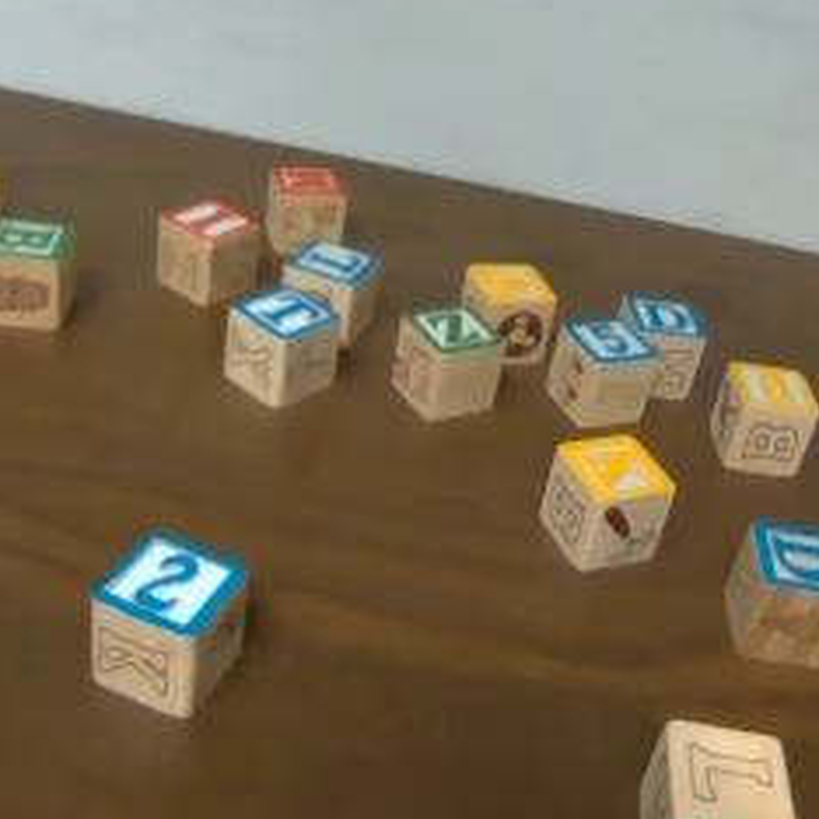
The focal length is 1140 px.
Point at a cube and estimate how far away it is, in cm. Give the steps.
Position in the image: (173, 593)
Edge pixels: (137, 698), (195, 548)
Span in pixels = √((195 − 137)² + (698 − 548)²) = 161 px
True span ≈ 4.0 cm
Distance from the camera = focal length × true span / span in pixels = 1140 × 4.0 / 161 = 28.3 cm
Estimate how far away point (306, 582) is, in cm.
34.1
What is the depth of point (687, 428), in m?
0.45
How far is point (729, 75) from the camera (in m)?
0.58
